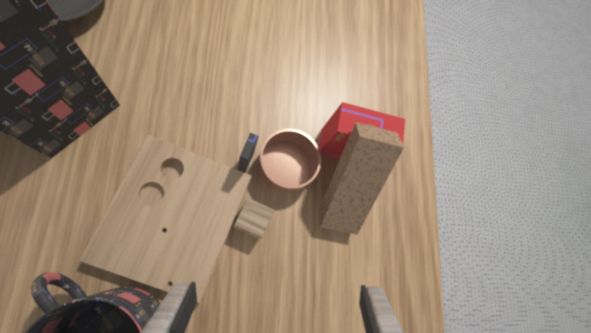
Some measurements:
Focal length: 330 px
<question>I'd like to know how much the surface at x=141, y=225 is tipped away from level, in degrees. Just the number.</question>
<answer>0</answer>
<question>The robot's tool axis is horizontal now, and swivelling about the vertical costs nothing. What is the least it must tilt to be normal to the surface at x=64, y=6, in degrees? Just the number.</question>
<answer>90</answer>
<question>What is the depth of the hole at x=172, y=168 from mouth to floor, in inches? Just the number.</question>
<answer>0.6</answer>
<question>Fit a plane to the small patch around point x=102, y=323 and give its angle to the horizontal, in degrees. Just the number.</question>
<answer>0</answer>
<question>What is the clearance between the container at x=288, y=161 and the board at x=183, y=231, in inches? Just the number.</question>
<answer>0.4</answer>
